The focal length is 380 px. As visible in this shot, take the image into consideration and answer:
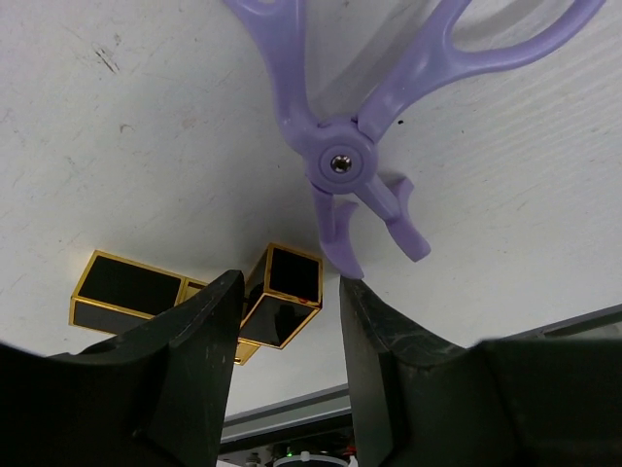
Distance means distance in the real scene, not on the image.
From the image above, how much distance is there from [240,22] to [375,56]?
33 mm

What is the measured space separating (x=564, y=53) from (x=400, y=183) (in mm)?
51

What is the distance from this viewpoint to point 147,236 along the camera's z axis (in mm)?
145

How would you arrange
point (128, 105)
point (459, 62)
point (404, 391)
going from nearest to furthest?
point (404, 391)
point (459, 62)
point (128, 105)

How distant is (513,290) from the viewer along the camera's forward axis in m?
0.163

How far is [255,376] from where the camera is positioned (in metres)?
0.239

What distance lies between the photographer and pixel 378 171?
0.119 m

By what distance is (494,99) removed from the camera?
0.330 ft

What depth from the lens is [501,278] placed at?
15.8 cm

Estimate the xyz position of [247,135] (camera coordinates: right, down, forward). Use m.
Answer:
(-0.016, -0.029, 0.111)

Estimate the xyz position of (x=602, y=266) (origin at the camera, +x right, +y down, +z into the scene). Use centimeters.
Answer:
(11.9, 1.1, 15.0)

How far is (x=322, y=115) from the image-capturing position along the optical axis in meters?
0.103

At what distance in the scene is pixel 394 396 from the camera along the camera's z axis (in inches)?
2.40

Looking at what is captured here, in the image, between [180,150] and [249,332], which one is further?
[249,332]

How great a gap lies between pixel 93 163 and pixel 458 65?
10.8cm

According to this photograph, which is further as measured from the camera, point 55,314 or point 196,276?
point 55,314

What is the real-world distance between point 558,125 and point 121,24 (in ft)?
0.384
